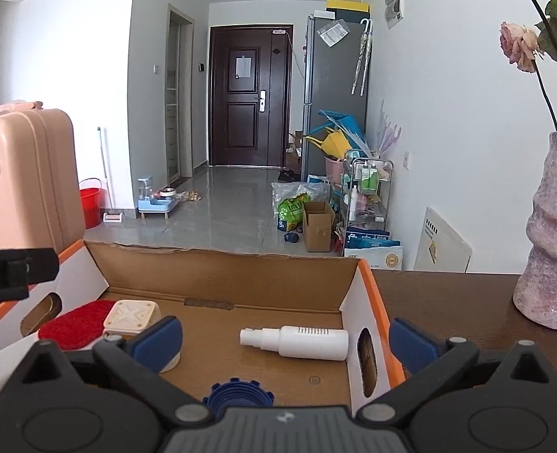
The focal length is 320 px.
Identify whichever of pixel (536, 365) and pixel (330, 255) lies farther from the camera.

When pixel (536, 365) and pixel (330, 255) are compared by camera distance, the farther is pixel (330, 255).

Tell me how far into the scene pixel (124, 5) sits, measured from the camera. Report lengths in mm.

Relative to the camera, pixel (124, 5) sits at a depth of 1917 millimeters.

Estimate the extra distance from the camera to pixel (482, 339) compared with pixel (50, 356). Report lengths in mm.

Pixel (482, 339) is more remote from the camera than pixel (50, 356) by 222 millimeters.

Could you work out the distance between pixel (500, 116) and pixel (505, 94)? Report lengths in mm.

Pixel (500, 116) and pixel (505, 94) sit about 72 millimeters from each other.

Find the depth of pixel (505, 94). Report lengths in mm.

Relative to the camera, pixel (505, 94) sits at a depth of 672 millimeters.

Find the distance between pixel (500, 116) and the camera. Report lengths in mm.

As far as I can tell, pixel (500, 116) is 716 millimeters from the camera.

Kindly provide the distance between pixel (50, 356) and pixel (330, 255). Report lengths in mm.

The 3D distance between pixel (50, 356) and pixel (330, 255) comes to 2042 millimeters.

